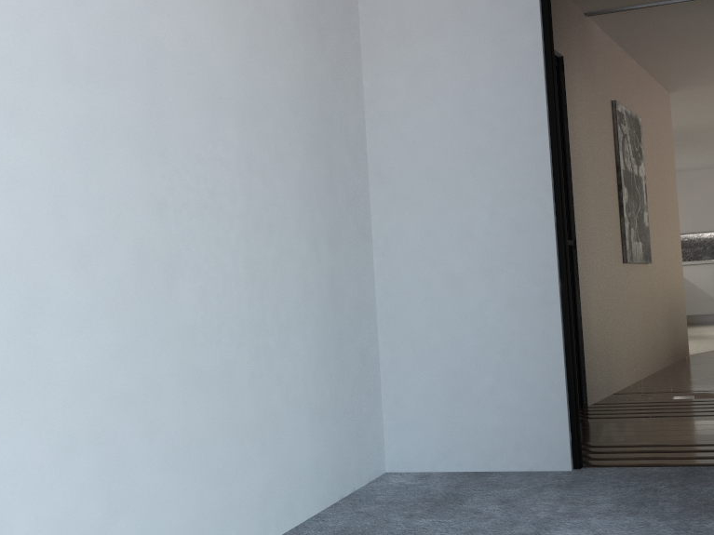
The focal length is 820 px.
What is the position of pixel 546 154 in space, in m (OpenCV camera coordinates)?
(0.74, -0.44, 3.12)

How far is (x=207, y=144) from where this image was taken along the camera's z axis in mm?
2389

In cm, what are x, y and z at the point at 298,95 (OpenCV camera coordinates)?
(-20, -60, 291)

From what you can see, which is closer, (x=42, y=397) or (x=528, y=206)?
(x=42, y=397)

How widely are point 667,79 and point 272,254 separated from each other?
5.45 m

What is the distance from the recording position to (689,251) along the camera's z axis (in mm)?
12996

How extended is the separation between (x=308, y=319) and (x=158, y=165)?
2.85ft

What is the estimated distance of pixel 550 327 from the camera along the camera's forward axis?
122 inches

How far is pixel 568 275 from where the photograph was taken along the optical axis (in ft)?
10.3

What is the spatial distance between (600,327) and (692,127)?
5.18 metres

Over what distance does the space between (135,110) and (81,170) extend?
0.26 metres

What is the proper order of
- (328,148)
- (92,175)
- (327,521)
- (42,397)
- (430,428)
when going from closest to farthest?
(42,397), (92,175), (327,521), (328,148), (430,428)

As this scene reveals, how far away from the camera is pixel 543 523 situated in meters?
2.42

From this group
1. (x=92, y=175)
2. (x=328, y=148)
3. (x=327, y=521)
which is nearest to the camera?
(x=92, y=175)

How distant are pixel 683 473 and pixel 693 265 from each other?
10.4m

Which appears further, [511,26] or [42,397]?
[511,26]

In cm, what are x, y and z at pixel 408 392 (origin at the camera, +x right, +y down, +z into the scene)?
(21, 51, 334)

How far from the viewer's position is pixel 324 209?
3.03 meters

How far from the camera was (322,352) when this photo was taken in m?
2.94

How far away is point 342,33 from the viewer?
3.28 meters

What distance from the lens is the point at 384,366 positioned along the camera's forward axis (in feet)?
11.1

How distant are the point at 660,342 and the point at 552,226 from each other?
3.75m
